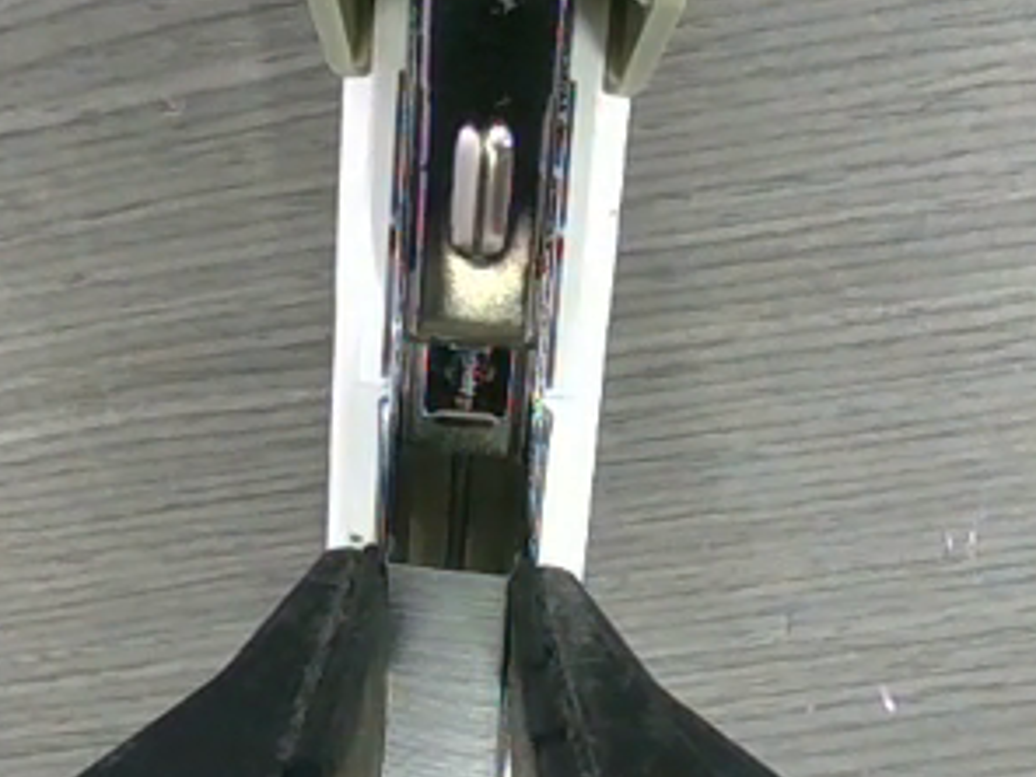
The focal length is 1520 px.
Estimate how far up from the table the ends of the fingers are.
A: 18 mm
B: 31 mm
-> B
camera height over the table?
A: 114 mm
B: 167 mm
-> B
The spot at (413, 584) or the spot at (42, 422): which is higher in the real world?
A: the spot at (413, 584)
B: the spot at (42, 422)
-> A
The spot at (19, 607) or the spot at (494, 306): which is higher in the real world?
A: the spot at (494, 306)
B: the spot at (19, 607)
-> A
